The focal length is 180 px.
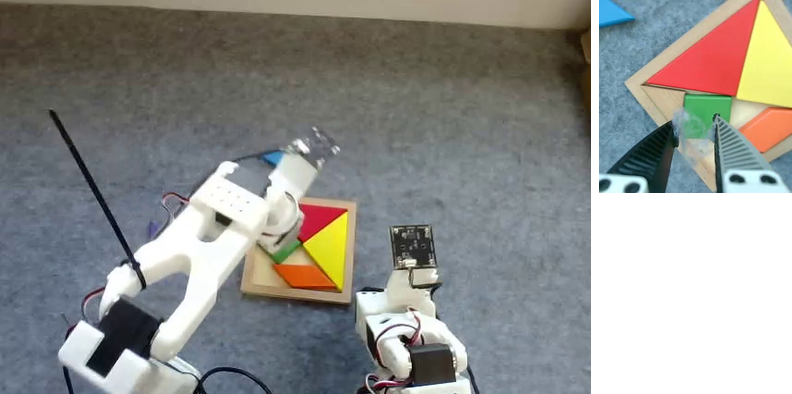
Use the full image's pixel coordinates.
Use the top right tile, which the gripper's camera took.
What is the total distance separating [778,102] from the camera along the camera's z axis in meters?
0.133

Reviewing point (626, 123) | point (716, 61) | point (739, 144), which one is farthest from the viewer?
point (626, 123)

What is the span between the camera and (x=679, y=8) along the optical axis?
13.1 centimetres

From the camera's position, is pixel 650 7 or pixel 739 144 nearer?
pixel 739 144

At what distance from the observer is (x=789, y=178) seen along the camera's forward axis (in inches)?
6.26

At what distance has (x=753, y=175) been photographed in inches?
2.99

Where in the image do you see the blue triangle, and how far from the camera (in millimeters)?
(600, 14), 125 millimeters

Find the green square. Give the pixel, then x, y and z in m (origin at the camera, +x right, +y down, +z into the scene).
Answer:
[706, 109], at (0.008, 0.010, 0.137)

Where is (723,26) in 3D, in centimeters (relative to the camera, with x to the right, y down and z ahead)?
(1.8, -4.8, 12.4)

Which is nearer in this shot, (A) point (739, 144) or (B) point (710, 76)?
(A) point (739, 144)

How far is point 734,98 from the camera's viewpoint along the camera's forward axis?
5.61 inches

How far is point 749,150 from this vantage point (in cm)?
9.2

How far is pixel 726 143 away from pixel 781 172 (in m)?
0.090

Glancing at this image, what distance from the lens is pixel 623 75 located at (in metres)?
0.143

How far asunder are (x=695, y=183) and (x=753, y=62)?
0.114m

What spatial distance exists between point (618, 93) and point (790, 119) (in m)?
0.134

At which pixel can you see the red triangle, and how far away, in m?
[708,68], 0.130 m

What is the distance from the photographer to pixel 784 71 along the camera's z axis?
12.9 cm

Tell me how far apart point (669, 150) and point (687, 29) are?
0.283 feet

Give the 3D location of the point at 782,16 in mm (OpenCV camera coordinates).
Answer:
(57, -52, 122)
